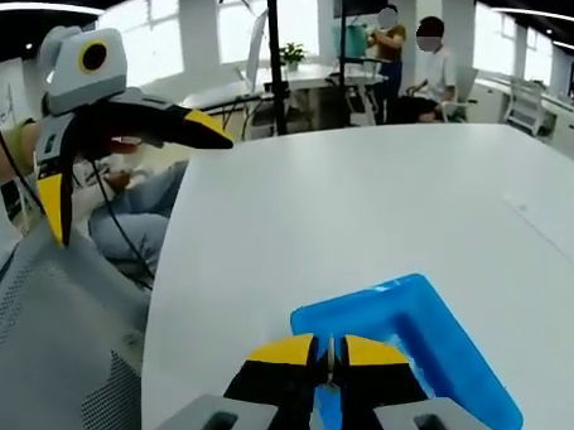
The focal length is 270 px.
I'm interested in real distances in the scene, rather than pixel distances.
spatial distance point column 244, row 187 to point column 192, row 22: 420.2 centimeters
point column 502, row 72 to point column 154, row 378 dist: 590.7 centimeters
point column 473, row 110 ↔ point column 261, row 273 distance: 323.7 centimeters
camera-to-point column 192, row 22 distance: 315.0 centimeters
nearer item, point column 473, row 110 vs point column 244, row 187: point column 244, row 187
